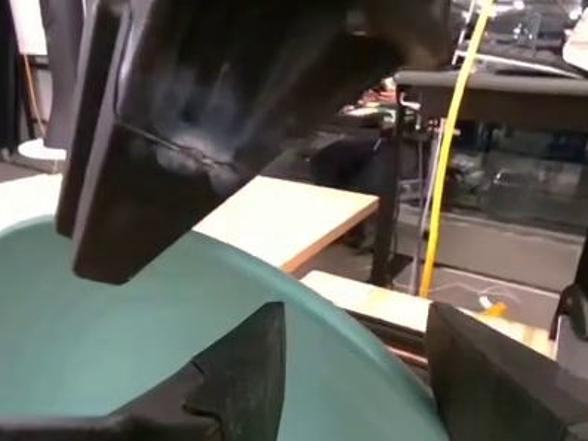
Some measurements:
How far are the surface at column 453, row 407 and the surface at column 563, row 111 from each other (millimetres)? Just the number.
726

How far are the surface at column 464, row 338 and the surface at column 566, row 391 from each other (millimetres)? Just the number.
21

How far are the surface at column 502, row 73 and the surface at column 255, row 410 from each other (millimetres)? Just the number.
796

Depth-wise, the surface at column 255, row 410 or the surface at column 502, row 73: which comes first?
surface at column 255, row 410

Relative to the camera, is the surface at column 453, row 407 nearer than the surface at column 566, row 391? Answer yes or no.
No.

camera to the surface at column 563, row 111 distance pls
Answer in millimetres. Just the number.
688

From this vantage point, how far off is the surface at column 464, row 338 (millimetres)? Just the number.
82

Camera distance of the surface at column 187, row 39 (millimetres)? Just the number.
73

